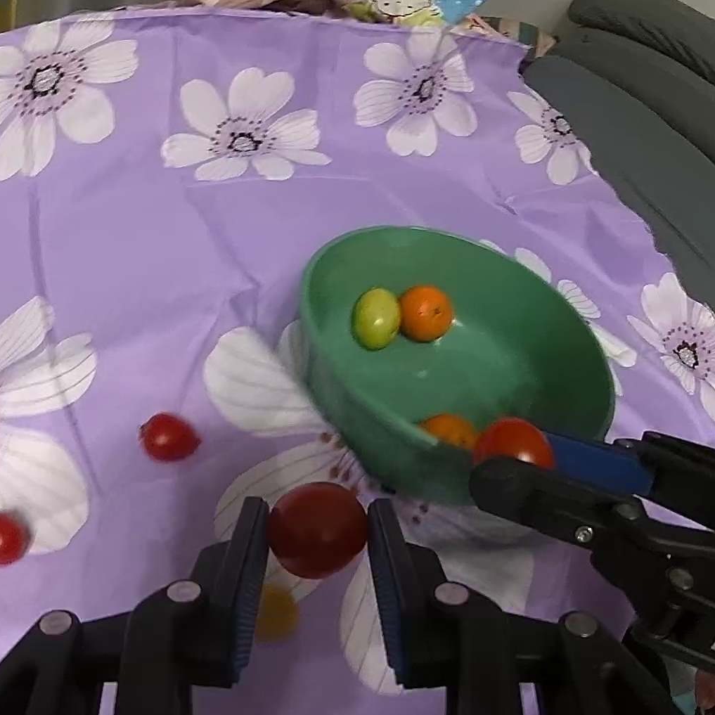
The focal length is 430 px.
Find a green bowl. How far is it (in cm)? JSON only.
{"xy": [519, 351], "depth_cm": 31.9}
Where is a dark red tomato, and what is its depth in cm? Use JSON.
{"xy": [320, 525], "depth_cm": 10.9}
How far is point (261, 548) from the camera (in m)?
0.103
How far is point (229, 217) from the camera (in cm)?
38.6
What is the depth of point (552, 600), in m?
0.190
